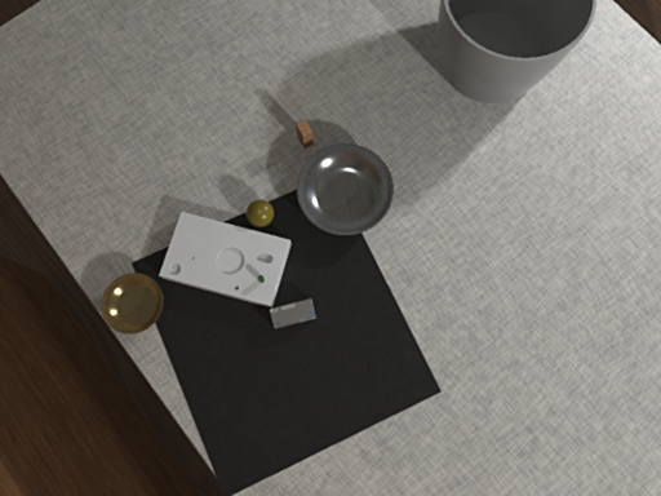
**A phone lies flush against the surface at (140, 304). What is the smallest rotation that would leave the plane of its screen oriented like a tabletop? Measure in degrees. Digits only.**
0

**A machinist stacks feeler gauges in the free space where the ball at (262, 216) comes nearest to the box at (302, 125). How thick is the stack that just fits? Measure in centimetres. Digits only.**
11.3

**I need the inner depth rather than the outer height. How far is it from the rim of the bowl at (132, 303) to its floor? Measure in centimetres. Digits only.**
2.1

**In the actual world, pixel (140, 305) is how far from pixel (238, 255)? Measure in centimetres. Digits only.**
16.8

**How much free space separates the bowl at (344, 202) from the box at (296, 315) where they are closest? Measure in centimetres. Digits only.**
10.3

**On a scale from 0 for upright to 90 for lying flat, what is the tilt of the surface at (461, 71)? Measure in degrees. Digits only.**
9

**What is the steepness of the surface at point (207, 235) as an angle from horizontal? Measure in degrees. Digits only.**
0

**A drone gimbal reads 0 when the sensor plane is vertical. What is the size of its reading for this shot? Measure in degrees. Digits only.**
76

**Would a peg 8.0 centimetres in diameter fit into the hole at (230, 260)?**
Nope.

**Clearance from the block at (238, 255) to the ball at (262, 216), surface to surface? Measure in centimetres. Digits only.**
0.8

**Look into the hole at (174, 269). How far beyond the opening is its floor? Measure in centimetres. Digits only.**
0.4

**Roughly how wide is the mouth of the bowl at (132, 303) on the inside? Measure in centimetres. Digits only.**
9.0

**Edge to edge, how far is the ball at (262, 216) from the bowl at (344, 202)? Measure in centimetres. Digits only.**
4.3

